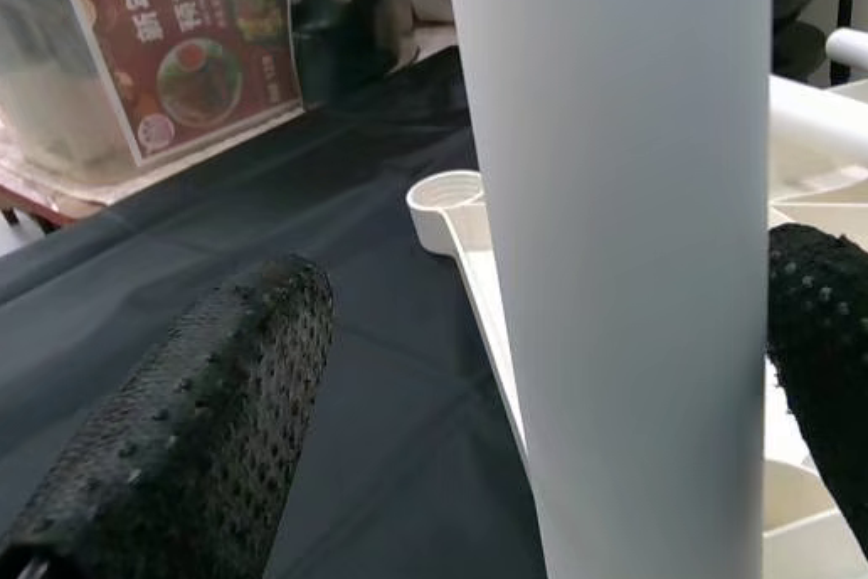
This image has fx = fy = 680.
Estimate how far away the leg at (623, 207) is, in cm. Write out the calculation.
True size ~ 3.0 cm
Endpoints: (488, 207), (766, 207)
Size in the image = 766 - 488 = 278 px
Distance from the camera = focal length * true size / size in the image = 680 * 3.0 / 278 = 7.3 cm
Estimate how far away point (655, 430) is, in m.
0.08
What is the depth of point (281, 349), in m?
0.08
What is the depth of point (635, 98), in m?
0.06
